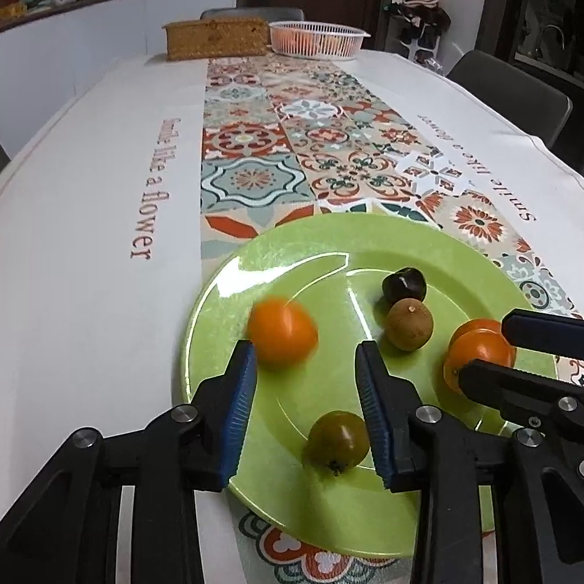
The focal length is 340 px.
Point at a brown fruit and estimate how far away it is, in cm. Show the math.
Location: (410, 323)
Edge pixels: (391, 307), (426, 342)
Size in the image = sqrt((426 - 391)^2 + (342 - 307)^2) = 49 px
True size ≈ 2.7 cm
Depth = focal length * true size / size in the image = 340 * 2.7 / 49 = 18.7 cm
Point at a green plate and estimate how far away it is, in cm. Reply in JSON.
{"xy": [330, 262], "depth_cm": 22.9}
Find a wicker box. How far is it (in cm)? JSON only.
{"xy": [208, 37], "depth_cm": 68.5}
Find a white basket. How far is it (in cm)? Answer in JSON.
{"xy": [308, 40], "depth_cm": 71.9}
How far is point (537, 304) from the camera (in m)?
0.228
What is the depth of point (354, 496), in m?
0.125
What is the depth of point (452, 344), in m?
0.172
